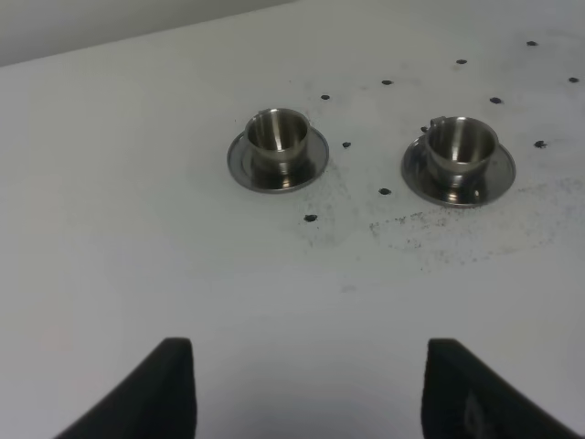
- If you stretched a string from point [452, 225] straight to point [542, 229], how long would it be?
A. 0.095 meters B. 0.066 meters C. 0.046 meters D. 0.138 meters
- B.
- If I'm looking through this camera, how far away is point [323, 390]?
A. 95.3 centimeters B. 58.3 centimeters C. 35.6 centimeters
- C.
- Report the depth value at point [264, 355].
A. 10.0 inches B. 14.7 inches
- B.
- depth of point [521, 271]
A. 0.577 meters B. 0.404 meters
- B.
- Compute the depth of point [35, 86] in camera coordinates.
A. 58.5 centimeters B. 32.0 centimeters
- A.
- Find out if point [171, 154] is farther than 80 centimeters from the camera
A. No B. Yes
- A.
